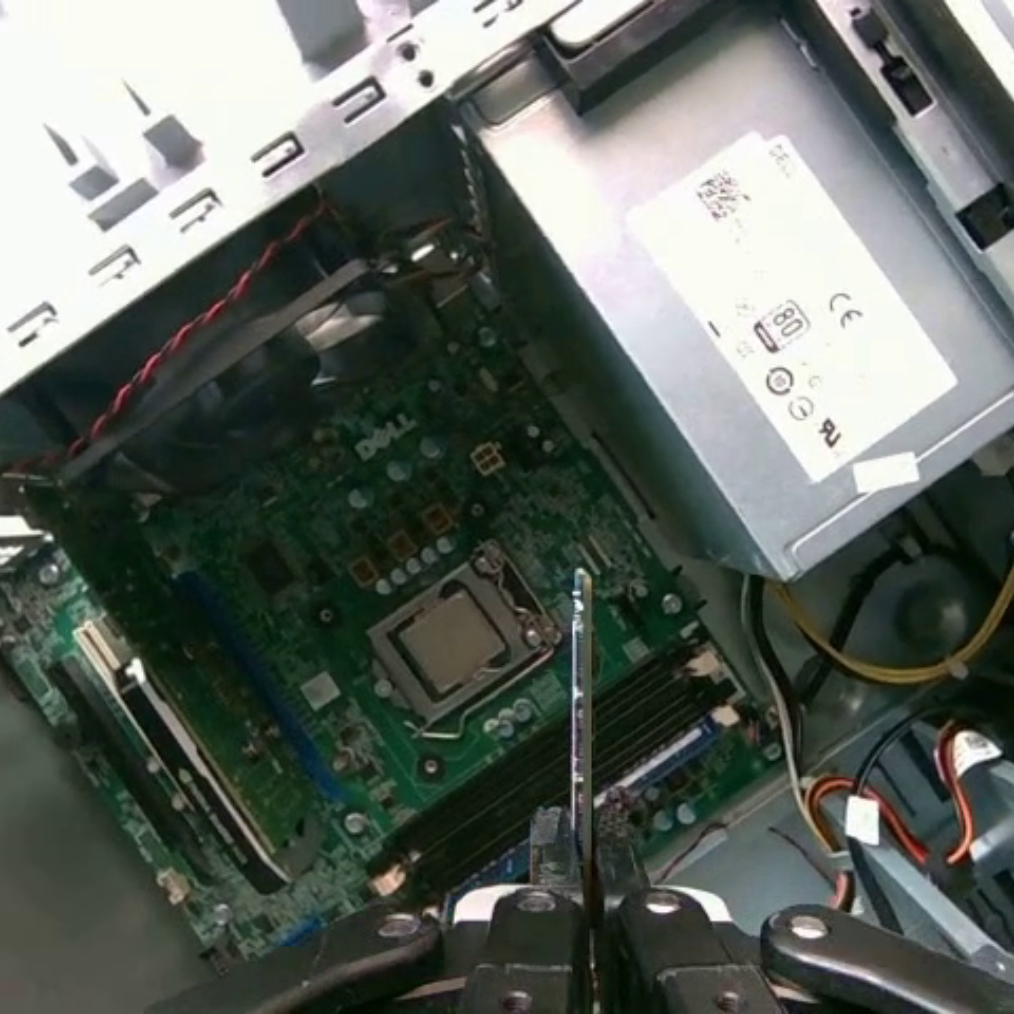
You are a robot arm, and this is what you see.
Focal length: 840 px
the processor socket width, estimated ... 2.6 inches
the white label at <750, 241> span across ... 1.7 inches
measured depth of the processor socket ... 13.2 inches
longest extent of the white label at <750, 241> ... 3.0 inches
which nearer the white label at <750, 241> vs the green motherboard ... The white label
